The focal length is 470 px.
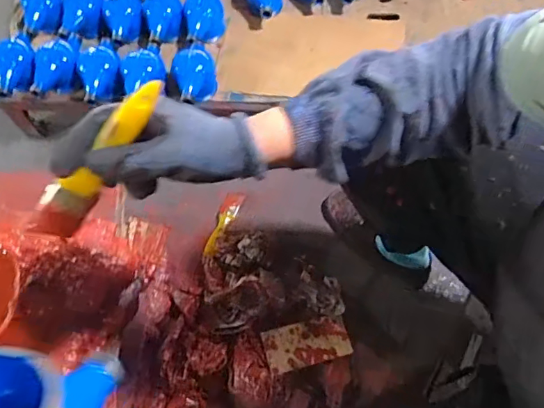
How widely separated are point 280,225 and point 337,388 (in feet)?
1.080

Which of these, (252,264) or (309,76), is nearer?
(252,264)

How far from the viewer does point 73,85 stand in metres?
1.006

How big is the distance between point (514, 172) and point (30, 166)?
3.533 feet

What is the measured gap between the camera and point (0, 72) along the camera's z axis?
1003mm

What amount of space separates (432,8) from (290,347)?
84.6 centimetres

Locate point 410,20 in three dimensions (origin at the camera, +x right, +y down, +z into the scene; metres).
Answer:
(0.328, -0.435, 1.116)

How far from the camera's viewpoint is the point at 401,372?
0.847 m

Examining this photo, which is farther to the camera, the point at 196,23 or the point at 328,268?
the point at 196,23

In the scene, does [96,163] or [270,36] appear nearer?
[96,163]

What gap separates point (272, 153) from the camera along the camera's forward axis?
1.267ft

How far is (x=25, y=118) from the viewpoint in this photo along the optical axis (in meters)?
1.116

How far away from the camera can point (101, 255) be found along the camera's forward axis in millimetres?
590

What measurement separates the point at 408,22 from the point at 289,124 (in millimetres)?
870

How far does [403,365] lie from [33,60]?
976 millimetres

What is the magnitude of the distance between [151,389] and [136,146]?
0.616 meters

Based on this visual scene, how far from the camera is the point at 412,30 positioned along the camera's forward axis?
111.6 cm

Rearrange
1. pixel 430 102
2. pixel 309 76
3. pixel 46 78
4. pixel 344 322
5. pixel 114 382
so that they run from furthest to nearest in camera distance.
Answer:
1. pixel 309 76
2. pixel 46 78
3. pixel 344 322
4. pixel 430 102
5. pixel 114 382

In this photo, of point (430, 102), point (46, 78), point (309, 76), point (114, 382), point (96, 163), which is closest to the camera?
point (114, 382)

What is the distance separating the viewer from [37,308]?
53.4 centimetres

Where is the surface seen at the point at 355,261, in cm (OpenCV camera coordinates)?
(16.9, 11.6, 95.0)

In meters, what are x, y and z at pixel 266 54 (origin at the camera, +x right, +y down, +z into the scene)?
(-0.014, -0.345, 1.089)

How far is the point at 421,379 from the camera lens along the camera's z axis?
843 millimetres
